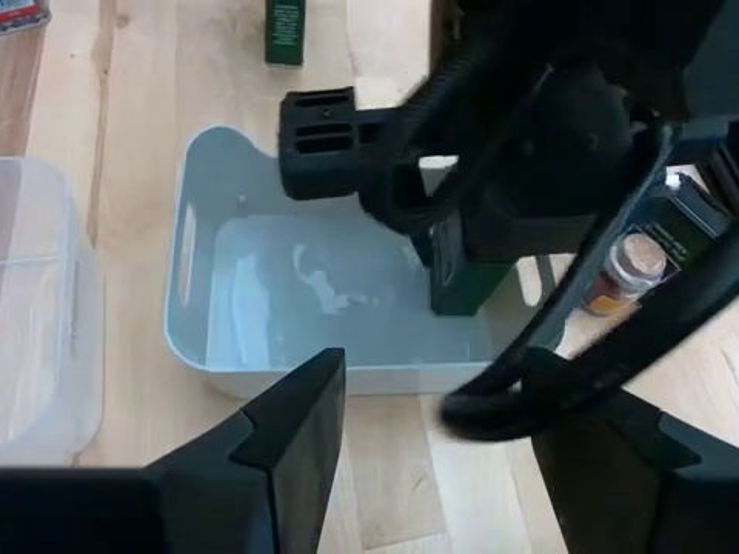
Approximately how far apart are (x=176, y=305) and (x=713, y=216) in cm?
31.6

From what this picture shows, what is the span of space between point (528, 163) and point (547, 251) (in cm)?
4.2

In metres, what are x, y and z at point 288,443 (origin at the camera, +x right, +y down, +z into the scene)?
(-0.011, 0.022, 0.065)

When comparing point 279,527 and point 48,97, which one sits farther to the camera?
point 48,97

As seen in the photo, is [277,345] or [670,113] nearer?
[670,113]

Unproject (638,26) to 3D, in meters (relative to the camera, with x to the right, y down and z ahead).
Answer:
(0.057, -0.053, 0.103)

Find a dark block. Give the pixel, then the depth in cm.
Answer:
(471,290), 29.4 cm

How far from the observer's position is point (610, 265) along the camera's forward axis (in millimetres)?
316

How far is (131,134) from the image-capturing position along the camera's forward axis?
357mm

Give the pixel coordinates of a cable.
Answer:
[507,403]

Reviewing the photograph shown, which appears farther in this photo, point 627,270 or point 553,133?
point 627,270

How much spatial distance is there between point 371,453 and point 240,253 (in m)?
0.151

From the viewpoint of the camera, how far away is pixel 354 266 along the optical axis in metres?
0.337

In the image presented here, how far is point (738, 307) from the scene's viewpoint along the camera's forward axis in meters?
0.374

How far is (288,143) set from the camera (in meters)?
0.192

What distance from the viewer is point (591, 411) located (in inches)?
2.94

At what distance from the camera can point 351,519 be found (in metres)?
0.268

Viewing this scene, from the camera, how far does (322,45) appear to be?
43.1 cm

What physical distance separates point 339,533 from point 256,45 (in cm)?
37.2
